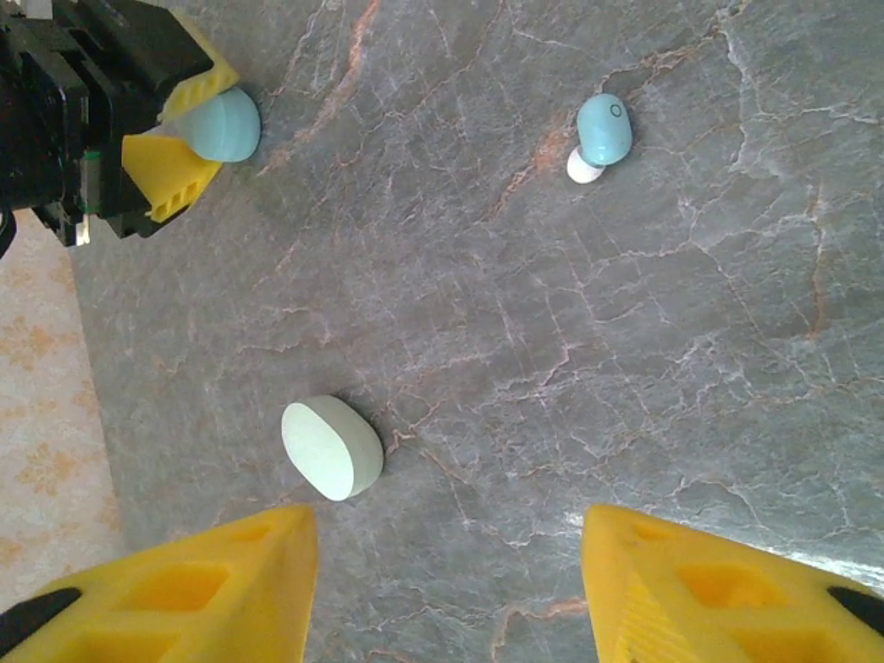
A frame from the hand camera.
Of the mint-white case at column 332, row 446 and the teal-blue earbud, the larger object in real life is the mint-white case.
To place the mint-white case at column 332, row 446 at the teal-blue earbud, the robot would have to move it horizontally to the right in the image.
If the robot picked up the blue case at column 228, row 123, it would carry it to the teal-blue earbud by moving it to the right in the frame.
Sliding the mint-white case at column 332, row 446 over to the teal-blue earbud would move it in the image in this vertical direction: up.
